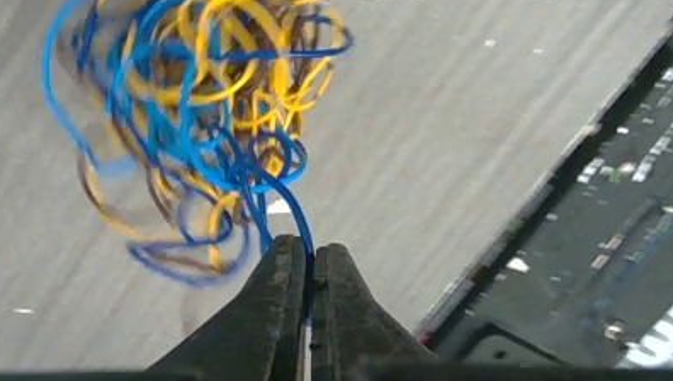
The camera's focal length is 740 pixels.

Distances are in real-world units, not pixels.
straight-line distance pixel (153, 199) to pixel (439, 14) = 14 cm
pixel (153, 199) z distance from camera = 31 cm
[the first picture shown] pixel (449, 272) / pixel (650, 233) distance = 11 cm
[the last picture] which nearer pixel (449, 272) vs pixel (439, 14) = Pixel (439, 14)
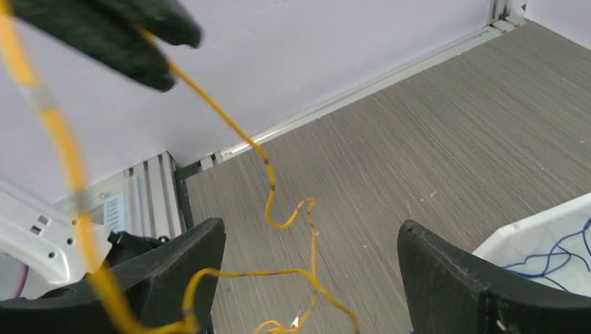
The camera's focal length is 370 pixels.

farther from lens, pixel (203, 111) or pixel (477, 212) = Pixel (203, 111)
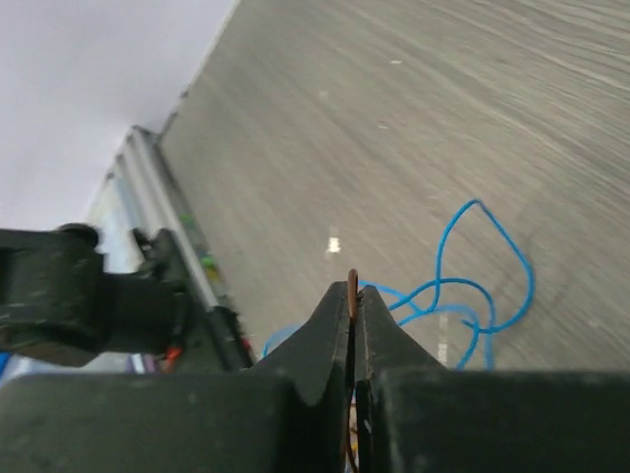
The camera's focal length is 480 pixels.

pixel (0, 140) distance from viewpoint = 59 cm
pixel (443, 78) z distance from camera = 28 cm
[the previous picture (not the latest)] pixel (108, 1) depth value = 6 cm
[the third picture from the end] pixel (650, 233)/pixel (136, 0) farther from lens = Pixel (650, 233)
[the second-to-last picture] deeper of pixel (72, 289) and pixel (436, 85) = Pixel (436, 85)
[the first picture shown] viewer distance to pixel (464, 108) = 32 cm
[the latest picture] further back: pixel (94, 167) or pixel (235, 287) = Pixel (94, 167)
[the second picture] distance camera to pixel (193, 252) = 11 cm
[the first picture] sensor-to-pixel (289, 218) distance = 33 cm
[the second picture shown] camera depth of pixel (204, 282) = 12 cm
